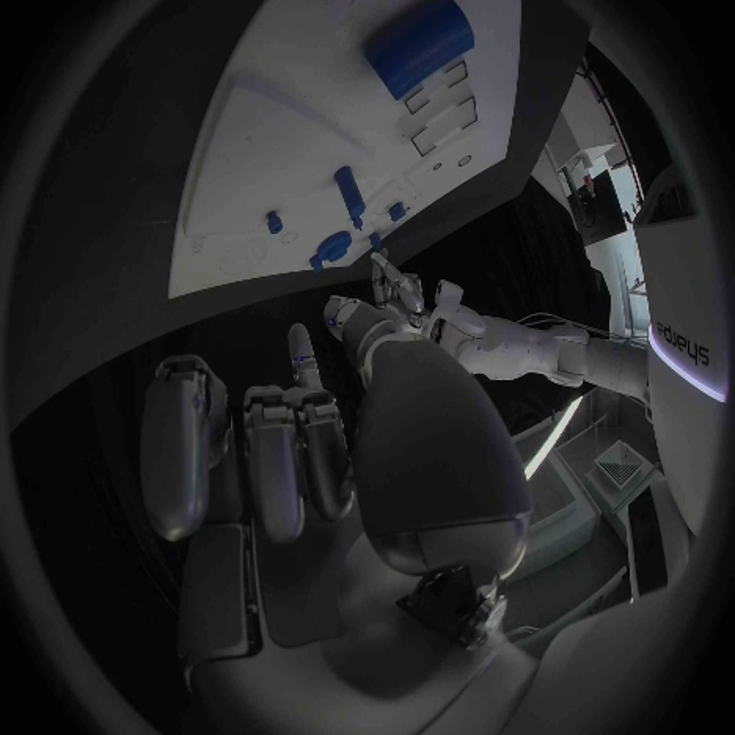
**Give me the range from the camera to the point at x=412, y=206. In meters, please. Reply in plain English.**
From the lens, the point at x=412, y=206 is about 0.330 m away.

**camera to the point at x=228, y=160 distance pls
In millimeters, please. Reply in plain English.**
The z-distance from the camera to the point at x=228, y=160 is 88 mm.

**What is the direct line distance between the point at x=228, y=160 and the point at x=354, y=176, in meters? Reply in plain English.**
The point at x=354, y=176 lies at a distance from the point at x=228, y=160 of about 0.122 m.

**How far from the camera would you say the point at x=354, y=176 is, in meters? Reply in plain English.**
The distance from the camera to the point at x=354, y=176 is 0.174 m.

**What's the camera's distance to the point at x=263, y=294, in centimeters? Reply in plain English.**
From the viewpoint of this photo, the point at x=263, y=294 is 37.2 cm away.

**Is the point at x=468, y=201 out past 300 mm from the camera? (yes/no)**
Yes

